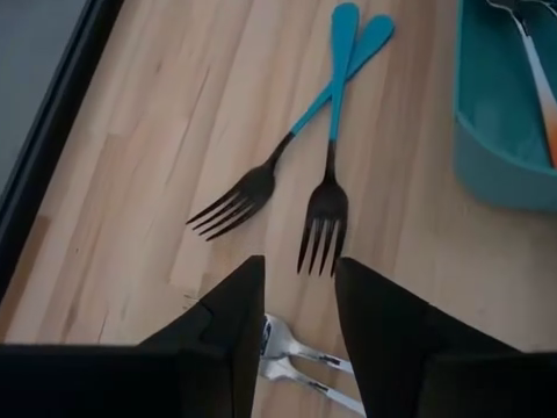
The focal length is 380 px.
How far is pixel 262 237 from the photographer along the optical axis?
0.247 m

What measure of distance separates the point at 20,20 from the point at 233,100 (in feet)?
6.055

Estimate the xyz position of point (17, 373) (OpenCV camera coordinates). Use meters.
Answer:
(-0.024, 0.015, 0.033)

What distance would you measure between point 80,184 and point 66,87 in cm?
8.9

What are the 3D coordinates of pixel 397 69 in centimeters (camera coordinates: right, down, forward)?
(8.3, -9.7, 26.3)

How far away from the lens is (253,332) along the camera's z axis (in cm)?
7.8

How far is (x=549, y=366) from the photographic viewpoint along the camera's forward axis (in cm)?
3.7

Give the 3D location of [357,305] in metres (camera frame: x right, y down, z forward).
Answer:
(0.018, 0.022, 0.087)

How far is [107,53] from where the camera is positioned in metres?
0.333

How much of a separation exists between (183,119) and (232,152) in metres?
0.053

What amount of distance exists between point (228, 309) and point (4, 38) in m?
2.041

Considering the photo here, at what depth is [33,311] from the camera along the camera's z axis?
268 mm

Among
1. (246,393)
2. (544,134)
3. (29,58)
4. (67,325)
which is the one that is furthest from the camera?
(29,58)

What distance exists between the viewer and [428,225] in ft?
0.739

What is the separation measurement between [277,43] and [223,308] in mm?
266

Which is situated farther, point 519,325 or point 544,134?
point 544,134

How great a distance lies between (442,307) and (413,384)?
16.4cm

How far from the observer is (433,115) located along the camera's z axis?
24.6 cm

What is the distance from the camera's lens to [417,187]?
234 millimetres

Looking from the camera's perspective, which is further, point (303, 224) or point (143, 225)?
point (143, 225)

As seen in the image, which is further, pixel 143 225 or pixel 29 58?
pixel 29 58

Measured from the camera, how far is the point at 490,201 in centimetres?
21.2

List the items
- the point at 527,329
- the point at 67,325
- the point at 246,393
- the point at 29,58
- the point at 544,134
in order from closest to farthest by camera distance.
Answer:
the point at 246,393 → the point at 527,329 → the point at 544,134 → the point at 67,325 → the point at 29,58
